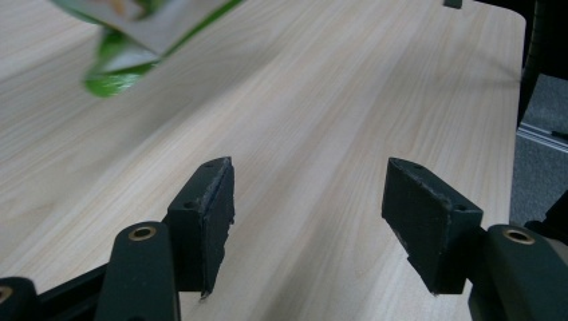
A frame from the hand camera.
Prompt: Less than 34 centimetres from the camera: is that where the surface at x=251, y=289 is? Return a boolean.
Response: true

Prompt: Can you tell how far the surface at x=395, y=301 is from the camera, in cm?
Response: It's roughly 14.5 centimetres from the lens.

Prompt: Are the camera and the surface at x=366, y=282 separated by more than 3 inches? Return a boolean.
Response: true

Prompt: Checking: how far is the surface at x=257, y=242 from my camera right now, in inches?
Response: About 6.3 inches.

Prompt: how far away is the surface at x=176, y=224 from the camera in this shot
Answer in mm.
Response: Roughly 70 millimetres.

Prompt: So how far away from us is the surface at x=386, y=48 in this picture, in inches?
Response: I'd estimate 11.3 inches.

